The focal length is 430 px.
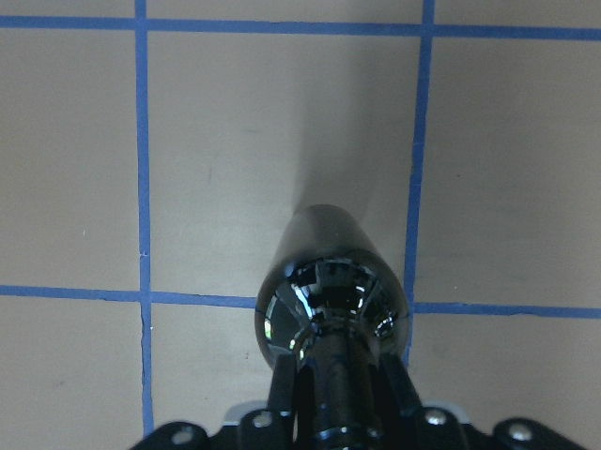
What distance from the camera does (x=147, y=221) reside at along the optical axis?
39.0cm

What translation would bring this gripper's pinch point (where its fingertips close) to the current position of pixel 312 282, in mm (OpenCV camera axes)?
(-9, -34, 22)

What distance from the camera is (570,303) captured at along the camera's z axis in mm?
393

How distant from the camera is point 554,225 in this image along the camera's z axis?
15.05 inches

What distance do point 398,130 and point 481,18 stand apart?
112mm

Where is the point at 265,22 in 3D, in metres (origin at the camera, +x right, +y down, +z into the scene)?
(-0.033, -0.169, 0.362)

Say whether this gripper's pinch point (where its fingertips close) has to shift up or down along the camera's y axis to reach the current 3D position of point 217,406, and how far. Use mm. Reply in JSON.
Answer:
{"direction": "down", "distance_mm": 116}

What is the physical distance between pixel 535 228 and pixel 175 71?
13.45 inches

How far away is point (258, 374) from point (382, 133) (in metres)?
0.249

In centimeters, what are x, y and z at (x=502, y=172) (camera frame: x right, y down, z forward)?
(17.2, -4.5, 37.6)

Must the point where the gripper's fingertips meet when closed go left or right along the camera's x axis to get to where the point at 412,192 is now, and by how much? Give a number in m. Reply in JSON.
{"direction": "right", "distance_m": 0.083}

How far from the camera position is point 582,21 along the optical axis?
0.356 metres

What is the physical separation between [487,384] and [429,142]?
0.232 m

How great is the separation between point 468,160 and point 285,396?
1.004 ft

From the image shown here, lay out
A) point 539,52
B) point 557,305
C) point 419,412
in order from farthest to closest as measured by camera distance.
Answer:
point 557,305 → point 539,52 → point 419,412

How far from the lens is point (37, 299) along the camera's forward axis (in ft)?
1.325

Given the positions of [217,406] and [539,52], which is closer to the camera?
[539,52]

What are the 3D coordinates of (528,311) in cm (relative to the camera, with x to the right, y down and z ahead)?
(20.3, 8.0, 39.5)

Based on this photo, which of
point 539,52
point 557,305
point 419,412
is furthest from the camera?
point 557,305

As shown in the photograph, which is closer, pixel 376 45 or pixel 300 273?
pixel 300 273

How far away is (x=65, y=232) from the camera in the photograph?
15.49 inches

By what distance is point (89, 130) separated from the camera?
379 mm

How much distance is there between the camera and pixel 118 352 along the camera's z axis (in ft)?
1.344

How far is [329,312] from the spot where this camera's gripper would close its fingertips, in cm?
2.7

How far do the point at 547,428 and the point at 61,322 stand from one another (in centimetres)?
41.7

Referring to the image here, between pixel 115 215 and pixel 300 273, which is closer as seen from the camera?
pixel 300 273

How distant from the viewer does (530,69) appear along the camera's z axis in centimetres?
36.3
